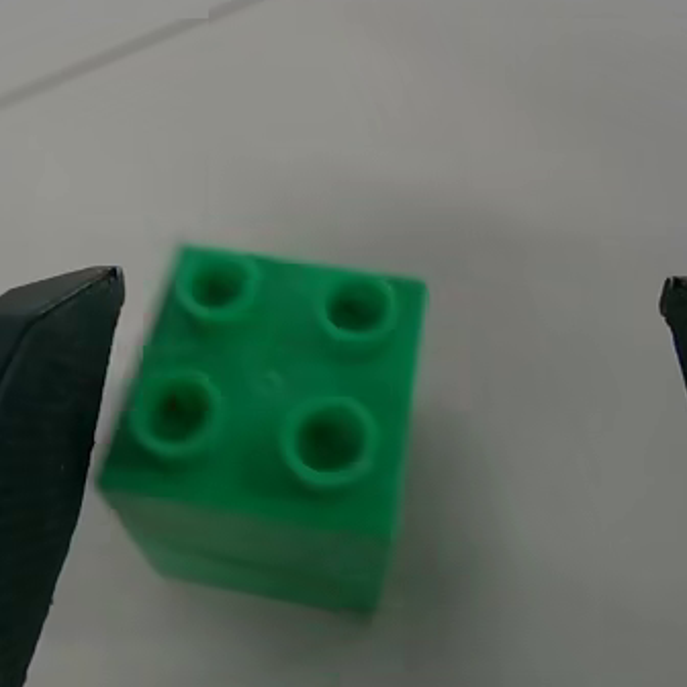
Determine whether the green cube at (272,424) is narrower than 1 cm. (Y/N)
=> N
